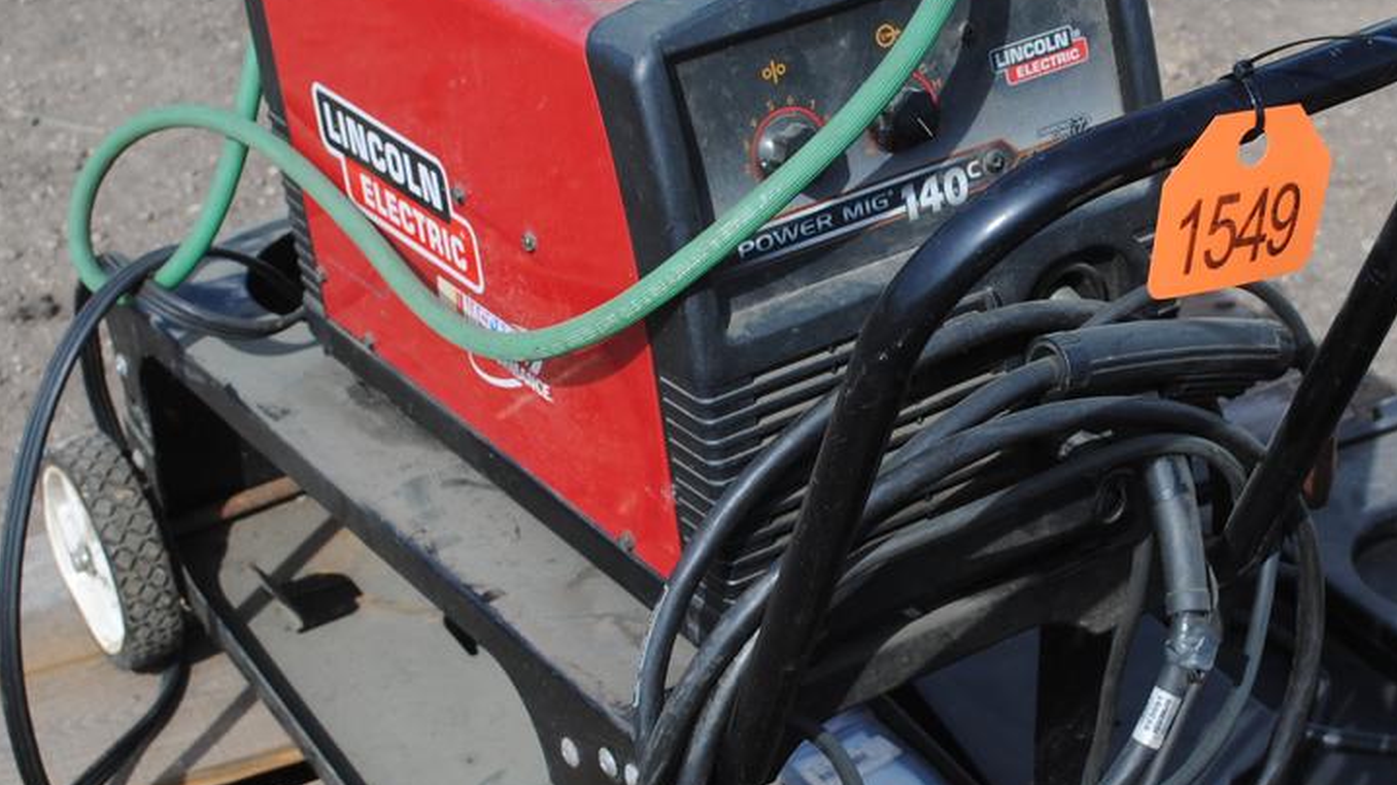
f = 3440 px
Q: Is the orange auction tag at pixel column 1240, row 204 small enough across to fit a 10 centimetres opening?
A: Yes
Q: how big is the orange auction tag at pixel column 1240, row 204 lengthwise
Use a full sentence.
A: The object referred to as the orange auction tag at pixel column 1240, row 204 is roughly 9 centimetres long.
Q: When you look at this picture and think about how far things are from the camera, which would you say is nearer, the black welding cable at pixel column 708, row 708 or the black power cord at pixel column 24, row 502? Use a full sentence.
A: Weighing the black welding cable at pixel column 708, row 708 against the black power cord at pixel column 24, row 502 for camera distance, the nearer is the black welding cable.
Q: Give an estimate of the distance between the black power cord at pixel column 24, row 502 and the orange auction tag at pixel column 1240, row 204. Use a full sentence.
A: Measured point to point, the black power cord at pixel column 24, row 502 and the orange auction tag at pixel column 1240, row 204 are 85 centimetres apart.
